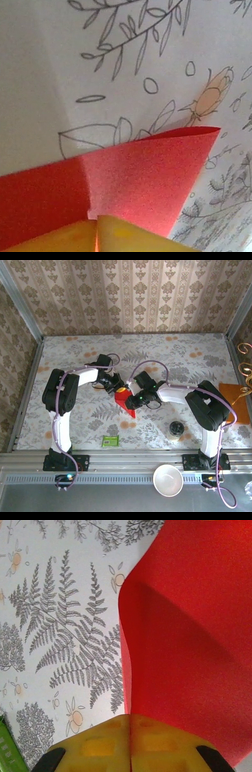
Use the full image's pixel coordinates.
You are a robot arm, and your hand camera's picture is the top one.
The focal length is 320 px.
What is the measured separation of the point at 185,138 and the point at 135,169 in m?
0.021

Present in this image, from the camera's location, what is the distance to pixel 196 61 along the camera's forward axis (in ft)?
0.290

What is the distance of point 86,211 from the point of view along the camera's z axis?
0.087m

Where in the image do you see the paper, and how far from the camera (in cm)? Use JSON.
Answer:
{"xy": [12, 200], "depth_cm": 6.5}

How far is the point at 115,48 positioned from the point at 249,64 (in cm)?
6.9

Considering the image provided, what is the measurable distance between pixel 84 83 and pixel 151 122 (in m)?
0.031

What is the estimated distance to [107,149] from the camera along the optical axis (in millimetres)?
79

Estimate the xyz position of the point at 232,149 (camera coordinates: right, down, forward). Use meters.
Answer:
(0.047, 0.010, 0.150)

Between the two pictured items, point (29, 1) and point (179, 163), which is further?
point (179, 163)

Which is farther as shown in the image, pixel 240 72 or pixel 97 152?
pixel 240 72

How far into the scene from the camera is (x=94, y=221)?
0.285 ft

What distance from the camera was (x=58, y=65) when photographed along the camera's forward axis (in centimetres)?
5.6

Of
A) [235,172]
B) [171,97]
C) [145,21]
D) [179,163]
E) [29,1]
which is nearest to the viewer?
[29,1]

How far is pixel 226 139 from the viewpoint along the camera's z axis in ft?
0.452

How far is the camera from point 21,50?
4.9cm

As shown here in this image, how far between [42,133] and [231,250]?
284 mm

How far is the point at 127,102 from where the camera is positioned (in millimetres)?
76

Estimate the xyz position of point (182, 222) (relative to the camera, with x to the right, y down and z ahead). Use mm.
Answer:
(26, 45, 155)
